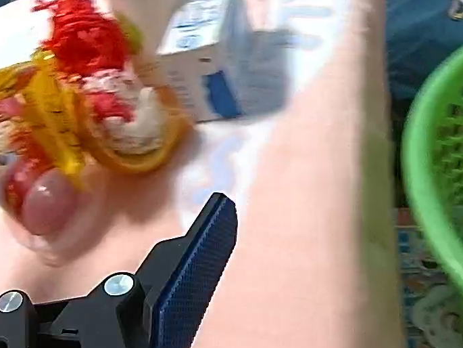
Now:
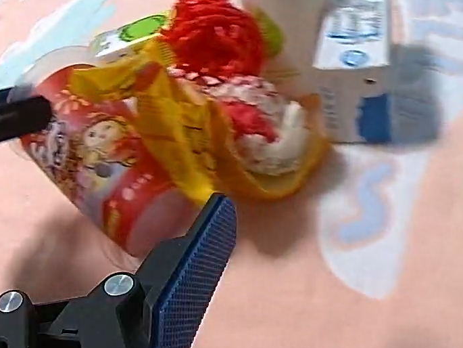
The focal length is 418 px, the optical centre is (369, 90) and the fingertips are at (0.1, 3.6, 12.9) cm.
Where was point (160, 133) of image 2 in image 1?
[38, 122]
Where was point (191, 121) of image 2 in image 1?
[53, 106]
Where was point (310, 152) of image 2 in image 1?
[170, 130]
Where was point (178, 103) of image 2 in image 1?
[45, 94]
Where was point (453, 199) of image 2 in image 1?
[290, 158]
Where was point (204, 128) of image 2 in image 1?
[65, 112]
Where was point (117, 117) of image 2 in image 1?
[14, 117]
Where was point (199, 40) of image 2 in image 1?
[68, 45]
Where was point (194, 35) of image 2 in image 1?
[64, 41]
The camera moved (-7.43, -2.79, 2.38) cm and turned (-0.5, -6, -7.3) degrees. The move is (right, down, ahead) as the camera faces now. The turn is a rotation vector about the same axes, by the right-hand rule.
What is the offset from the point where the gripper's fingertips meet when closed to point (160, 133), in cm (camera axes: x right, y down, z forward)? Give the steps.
In image 1: (38, 122)
Lens distortion: too large to triangulate
Depth by eye ≈ 19.0 cm
Right of the camera ≈ -10.5 cm
Down from the camera ≈ 2.2 cm
Offset = (right, down, depth) - fingertips = (-10.5, 2.2, 19.0) - (0.1, 3.6, 12.9) = (-10.6, -1.4, 6.1) cm
Between the fingers? no
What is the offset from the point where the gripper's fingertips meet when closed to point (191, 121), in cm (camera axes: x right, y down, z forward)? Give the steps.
In image 1: (53, 106)
Lens distortion: too large to triangulate
Depth by eye ≈ 17.9 cm
Right of the camera ≈ -8.2 cm
Down from the camera ≈ 1.4 cm
Offset = (right, down, depth) - fingertips = (-8.2, 1.4, 17.9) - (0.1, 3.6, 12.9) = (-8.3, -2.2, 5.0) cm
Between the fingers? no
